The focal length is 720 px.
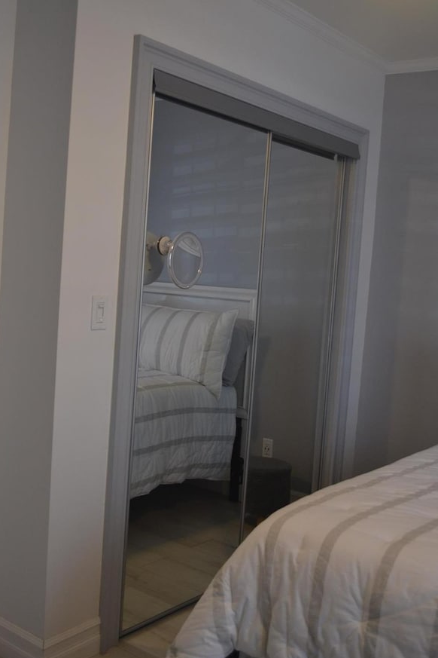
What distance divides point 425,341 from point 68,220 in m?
2.19

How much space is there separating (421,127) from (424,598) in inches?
110

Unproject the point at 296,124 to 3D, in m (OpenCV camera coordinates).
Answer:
(0.35, -0.91, 3.23)

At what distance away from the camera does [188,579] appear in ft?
9.50

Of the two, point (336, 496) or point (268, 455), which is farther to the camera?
point (268, 455)

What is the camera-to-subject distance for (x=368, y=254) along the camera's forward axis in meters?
3.89

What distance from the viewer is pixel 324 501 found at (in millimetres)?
2029

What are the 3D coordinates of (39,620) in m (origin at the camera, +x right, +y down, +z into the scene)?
(-0.58, 0.94, 2.34)

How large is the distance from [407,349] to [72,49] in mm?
2355

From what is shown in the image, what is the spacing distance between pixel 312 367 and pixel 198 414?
0.97m

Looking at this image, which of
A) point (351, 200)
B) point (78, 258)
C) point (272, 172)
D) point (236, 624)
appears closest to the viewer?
point (236, 624)

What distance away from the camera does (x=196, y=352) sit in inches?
112

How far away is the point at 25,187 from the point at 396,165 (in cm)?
220

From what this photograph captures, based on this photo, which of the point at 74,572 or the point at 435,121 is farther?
the point at 435,121

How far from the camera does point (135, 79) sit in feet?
7.90

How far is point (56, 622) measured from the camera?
236cm

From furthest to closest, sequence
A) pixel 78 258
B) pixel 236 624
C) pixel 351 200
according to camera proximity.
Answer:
1. pixel 351 200
2. pixel 78 258
3. pixel 236 624

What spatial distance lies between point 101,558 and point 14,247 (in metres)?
1.10

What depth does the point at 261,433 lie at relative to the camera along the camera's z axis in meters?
3.30

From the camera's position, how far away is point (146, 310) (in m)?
2.59

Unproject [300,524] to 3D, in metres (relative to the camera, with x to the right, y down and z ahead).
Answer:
(0.21, 0.50, 1.85)

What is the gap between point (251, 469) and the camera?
3.24 metres

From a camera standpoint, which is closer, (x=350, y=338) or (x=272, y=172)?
(x=272, y=172)
